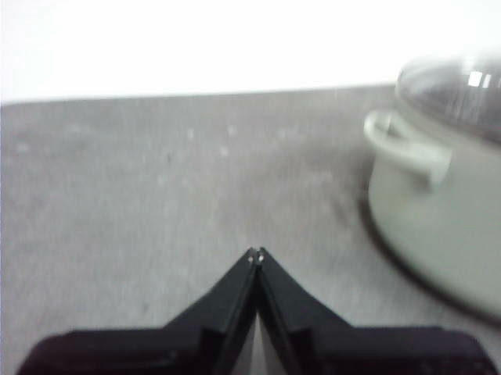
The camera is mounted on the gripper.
- the pot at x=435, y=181 offset from the jaw tips along pointing direction: 10.9 centimetres
- sideways move to the pot: 11.9 centimetres right
